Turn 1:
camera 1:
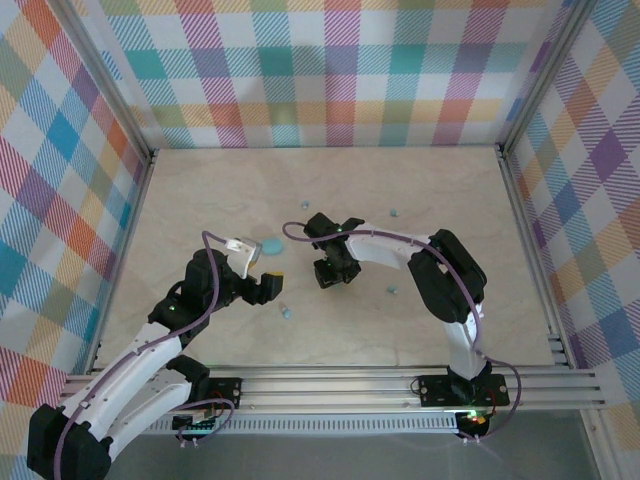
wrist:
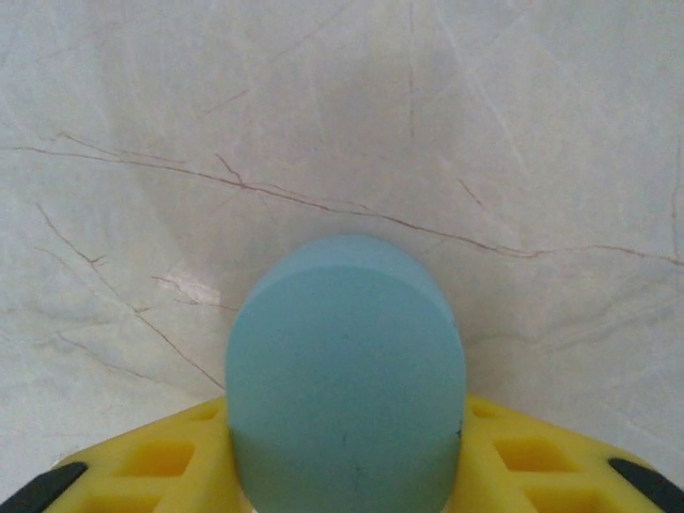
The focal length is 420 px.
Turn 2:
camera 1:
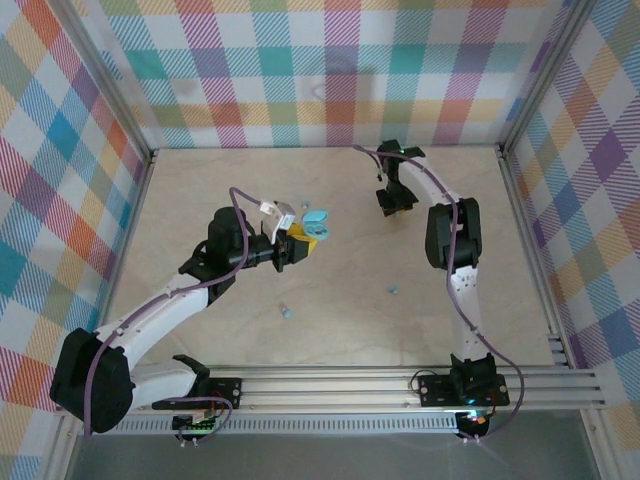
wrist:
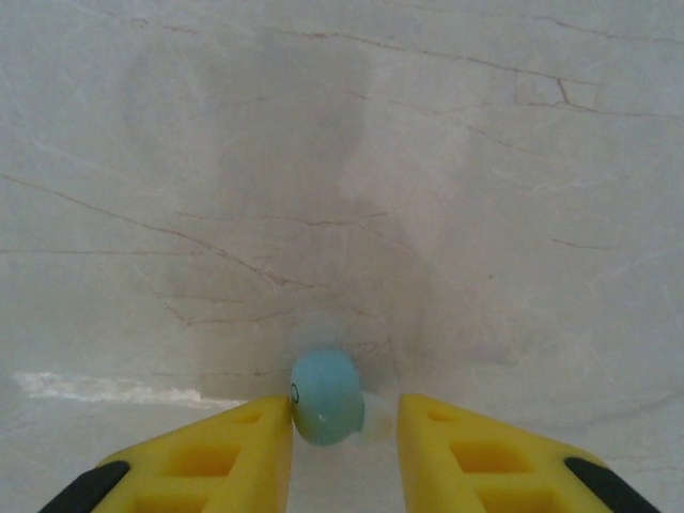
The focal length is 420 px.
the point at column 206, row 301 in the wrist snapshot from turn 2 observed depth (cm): 8.9
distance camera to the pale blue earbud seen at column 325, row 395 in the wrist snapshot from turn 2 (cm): 8.7
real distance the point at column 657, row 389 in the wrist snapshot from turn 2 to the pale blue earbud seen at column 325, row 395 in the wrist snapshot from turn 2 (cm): 9.3
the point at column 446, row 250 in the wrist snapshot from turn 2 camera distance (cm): 9.2
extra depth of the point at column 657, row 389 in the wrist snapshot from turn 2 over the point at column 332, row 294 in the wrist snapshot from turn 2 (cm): 2.0
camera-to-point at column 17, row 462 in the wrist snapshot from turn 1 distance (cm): 11.3
